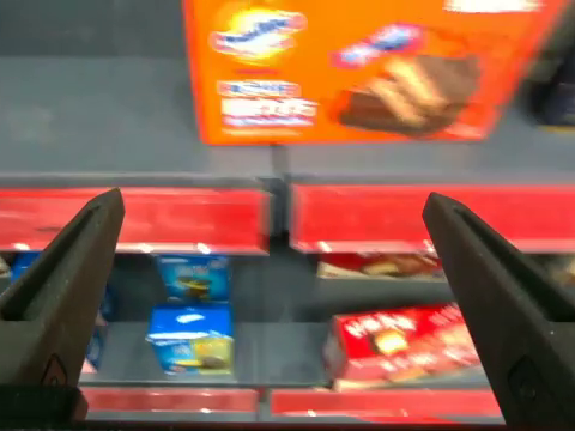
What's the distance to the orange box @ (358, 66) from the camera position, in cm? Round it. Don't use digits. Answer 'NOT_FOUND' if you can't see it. twenty-two centimetres
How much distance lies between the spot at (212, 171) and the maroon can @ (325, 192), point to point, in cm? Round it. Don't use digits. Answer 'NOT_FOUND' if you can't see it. NOT_FOUND
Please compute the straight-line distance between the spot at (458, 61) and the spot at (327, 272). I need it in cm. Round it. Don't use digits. forty-seven centimetres
